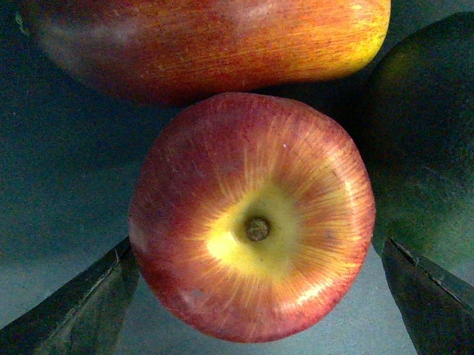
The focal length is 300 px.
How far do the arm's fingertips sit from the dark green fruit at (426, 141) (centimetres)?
Something like 6.0 cm.
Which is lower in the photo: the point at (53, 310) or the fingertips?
In the photo, the point at (53, 310) appears lower than the fingertips.
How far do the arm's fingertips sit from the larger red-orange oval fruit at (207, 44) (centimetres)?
Something like 6.5 cm.
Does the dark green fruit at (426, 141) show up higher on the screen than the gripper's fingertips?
Yes.
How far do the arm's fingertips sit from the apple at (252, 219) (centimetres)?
Something like 2.7 cm.
